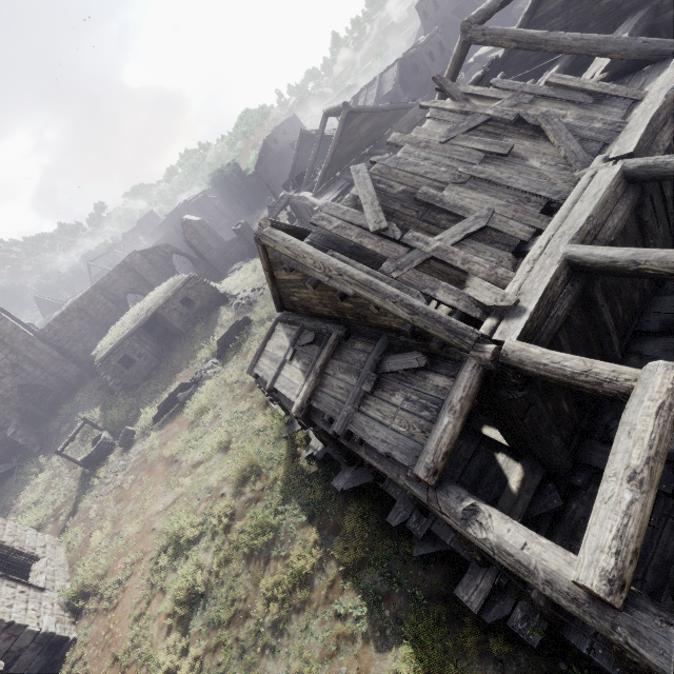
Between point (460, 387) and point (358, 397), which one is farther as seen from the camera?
point (358, 397)

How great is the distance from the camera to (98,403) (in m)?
23.5

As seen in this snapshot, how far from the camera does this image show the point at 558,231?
6.23 meters

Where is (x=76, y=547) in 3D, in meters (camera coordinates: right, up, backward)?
(-11.15, -8.99, -14.42)

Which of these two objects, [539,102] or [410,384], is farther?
[539,102]

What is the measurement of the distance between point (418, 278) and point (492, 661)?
21.7ft

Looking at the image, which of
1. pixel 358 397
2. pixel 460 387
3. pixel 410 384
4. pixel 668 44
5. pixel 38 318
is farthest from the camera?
pixel 38 318

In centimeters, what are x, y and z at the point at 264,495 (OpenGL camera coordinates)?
(-241, -529, -1124)

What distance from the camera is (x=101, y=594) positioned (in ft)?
38.0

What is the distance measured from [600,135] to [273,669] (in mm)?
13519

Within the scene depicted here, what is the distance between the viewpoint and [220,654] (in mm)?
8062

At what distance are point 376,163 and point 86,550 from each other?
716 inches

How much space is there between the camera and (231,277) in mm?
30672

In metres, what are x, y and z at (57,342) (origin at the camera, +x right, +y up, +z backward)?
(-21.75, -0.45, -26.22)

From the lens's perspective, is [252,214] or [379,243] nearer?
[379,243]

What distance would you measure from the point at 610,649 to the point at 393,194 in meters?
8.33

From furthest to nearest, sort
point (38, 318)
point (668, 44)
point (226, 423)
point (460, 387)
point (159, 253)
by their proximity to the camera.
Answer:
point (38, 318), point (159, 253), point (226, 423), point (668, 44), point (460, 387)

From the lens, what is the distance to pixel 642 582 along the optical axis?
489cm

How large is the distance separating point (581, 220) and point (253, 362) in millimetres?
10267

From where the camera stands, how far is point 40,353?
25375 mm

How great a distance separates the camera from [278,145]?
203 feet

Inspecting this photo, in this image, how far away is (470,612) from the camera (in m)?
6.09

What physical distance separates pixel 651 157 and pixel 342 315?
6575mm
